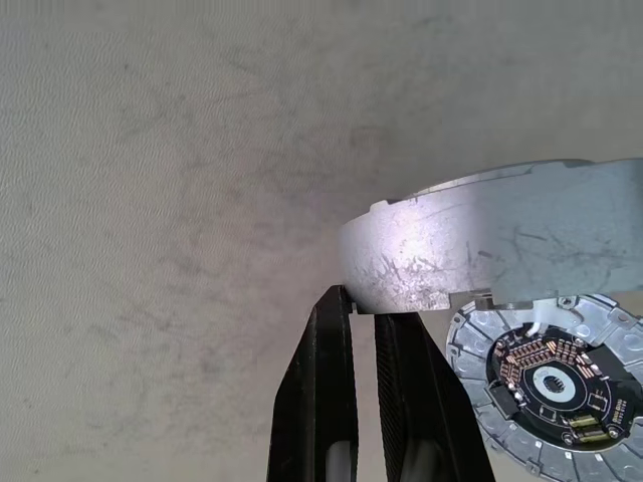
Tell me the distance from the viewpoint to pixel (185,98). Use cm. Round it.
roughly 14 centimetres
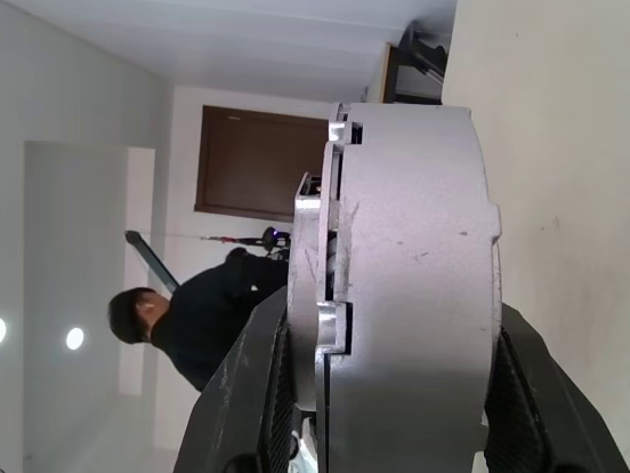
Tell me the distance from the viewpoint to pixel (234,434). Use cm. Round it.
roughly 6 centimetres
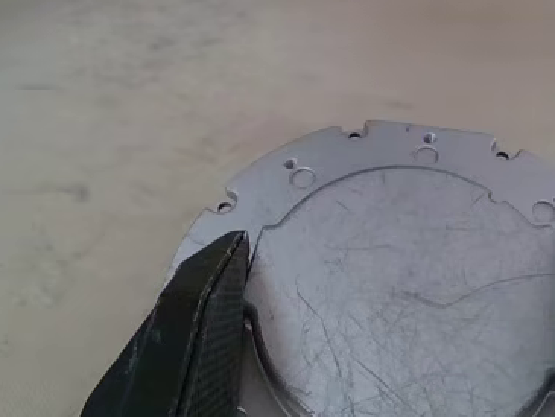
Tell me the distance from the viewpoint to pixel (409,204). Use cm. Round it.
roughly 11 centimetres
